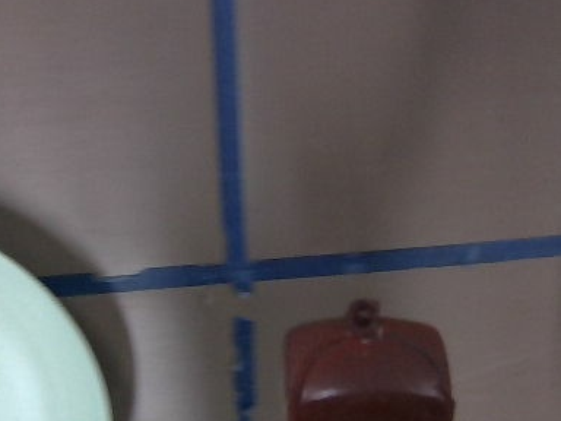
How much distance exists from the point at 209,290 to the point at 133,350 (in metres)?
0.045

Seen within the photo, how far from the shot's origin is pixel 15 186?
0.960 ft

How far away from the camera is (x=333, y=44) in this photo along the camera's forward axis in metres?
0.289

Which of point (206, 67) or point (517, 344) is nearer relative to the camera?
point (206, 67)

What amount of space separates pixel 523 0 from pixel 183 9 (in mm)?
142

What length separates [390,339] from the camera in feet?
0.488

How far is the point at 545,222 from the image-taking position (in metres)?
0.308

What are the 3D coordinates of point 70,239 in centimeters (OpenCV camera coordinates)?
(-9.1, 1.3, 29.8)

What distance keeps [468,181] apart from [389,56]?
66mm

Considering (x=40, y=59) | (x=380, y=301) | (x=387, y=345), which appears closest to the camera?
(x=387, y=345)

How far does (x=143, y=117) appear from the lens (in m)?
0.290

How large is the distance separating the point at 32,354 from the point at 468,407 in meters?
0.205

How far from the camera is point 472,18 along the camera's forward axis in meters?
0.290

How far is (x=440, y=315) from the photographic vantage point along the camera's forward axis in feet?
1.028

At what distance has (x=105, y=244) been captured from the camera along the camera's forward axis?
0.299 metres

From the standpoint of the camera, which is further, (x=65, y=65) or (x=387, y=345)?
(x=65, y=65)

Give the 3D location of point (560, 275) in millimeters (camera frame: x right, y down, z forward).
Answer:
(131, 30, 313)

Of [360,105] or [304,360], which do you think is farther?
[360,105]

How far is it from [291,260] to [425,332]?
154mm

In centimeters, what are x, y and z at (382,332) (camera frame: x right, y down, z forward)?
(2.3, 2.8, 15.1)

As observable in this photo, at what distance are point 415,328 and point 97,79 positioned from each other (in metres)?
0.188

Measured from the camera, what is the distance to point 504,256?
31.0 centimetres

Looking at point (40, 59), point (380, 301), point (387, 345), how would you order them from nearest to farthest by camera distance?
point (387, 345) → point (40, 59) → point (380, 301)
